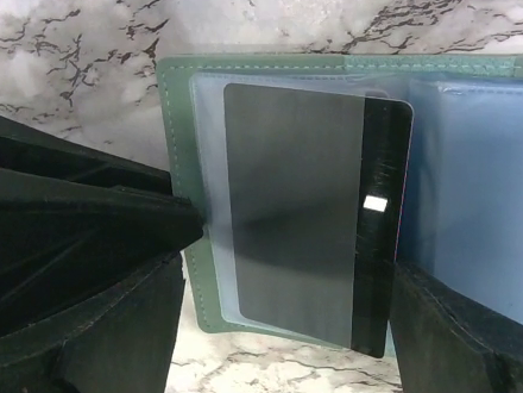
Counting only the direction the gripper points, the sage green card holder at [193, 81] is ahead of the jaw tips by 4 cm.
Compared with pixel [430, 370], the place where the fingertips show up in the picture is higher.
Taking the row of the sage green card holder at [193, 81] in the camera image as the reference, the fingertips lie below it.
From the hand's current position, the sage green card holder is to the left.
